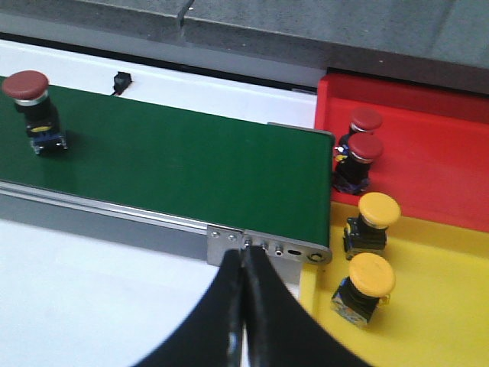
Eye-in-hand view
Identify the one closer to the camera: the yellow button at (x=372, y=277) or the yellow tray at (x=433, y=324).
The yellow button.
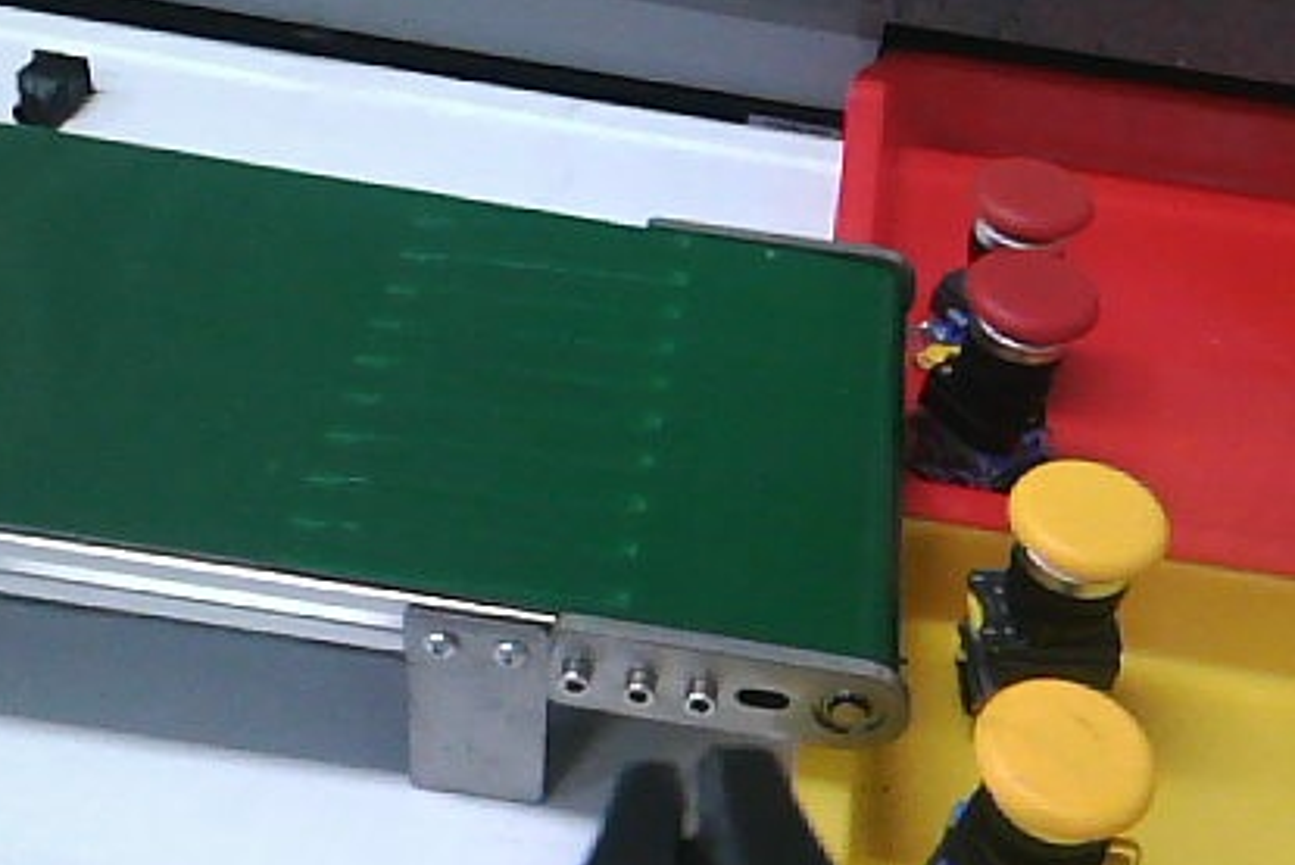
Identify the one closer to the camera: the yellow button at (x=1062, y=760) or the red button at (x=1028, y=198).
The yellow button.
